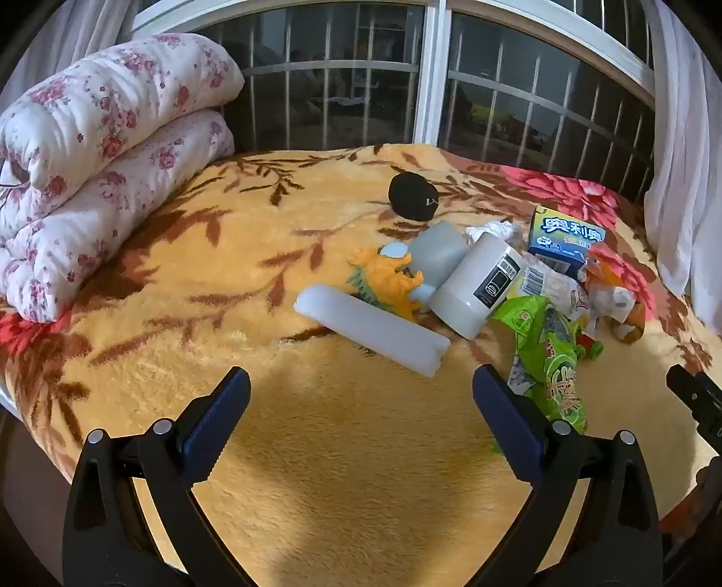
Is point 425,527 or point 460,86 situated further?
point 460,86

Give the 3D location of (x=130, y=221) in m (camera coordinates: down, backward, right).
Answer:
(-0.098, -0.268, -0.316)

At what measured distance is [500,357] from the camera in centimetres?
19.2

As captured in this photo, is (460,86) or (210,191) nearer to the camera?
(210,191)

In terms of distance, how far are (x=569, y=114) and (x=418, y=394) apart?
2.761 ft

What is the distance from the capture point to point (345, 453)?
0.13 metres

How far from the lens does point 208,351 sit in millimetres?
168

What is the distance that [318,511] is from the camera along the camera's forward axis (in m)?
0.10

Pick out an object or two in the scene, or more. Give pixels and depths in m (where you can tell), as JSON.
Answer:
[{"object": "grey container", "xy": [438, 258], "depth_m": 0.233}, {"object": "folded floral quilt", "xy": [104, 167]}, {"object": "bed", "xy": [316, 474], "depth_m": 0.117}, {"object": "crumpled green snack bag", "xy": [548, 357], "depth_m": 0.123}, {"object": "long white tube", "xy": [372, 330], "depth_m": 0.183}, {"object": "blue biscuit box", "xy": [566, 239], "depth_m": 0.206}]

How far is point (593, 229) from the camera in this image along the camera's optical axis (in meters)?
0.20

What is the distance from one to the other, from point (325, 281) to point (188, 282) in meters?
0.14

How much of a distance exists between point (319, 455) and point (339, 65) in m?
0.77

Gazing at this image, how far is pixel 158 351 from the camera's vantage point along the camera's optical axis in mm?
156

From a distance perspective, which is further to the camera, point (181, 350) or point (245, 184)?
point (245, 184)

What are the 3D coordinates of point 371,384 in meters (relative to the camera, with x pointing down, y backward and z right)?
(0.056, -0.165, 0.005)

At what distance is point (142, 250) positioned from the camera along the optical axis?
0.27 meters

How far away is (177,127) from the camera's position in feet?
1.09

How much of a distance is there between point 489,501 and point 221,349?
191mm
